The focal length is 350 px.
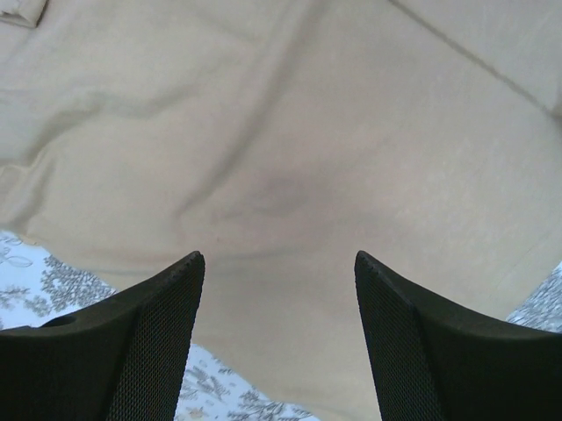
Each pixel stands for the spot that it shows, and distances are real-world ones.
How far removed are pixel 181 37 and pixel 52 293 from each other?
0.717ft

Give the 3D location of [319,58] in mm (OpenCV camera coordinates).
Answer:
(24, -99, 219)

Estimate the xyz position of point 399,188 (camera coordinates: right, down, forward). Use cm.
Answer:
(7.9, -1.8, 23.2)

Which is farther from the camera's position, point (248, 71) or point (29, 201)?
point (29, 201)

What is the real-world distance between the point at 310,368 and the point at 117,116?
23.3 centimetres

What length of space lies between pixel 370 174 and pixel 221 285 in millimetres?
134

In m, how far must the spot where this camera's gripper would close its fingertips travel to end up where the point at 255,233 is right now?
0.099

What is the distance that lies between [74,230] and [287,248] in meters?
0.160

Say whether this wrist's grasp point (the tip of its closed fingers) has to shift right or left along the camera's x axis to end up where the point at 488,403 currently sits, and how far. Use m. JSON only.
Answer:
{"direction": "right", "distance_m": 0.036}

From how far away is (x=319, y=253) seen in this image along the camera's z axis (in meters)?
0.245

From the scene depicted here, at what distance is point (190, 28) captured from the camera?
0.221 meters

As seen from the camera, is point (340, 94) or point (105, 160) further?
point (105, 160)

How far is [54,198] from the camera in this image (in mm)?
252

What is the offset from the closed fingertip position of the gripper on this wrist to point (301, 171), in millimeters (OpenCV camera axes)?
(15, -48, 85)

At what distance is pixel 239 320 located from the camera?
26.1cm

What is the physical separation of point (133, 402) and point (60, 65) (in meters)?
0.239

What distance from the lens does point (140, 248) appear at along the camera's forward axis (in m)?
0.255

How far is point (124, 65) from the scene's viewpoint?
0.228 metres

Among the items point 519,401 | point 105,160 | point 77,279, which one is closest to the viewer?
point 519,401

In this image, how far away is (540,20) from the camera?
20.4cm

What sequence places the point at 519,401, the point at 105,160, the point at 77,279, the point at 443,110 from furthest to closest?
the point at 77,279, the point at 105,160, the point at 443,110, the point at 519,401

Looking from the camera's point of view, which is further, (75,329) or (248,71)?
(248,71)

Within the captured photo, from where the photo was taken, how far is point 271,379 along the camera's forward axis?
270 millimetres

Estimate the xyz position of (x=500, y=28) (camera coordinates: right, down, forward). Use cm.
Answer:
(13.3, -11.3, 20.7)

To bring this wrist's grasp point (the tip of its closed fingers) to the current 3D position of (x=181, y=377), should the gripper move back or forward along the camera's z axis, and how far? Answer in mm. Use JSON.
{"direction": "back", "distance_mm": 33}

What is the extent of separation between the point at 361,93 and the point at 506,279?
0.163 metres

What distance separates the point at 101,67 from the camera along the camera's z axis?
0.753 ft
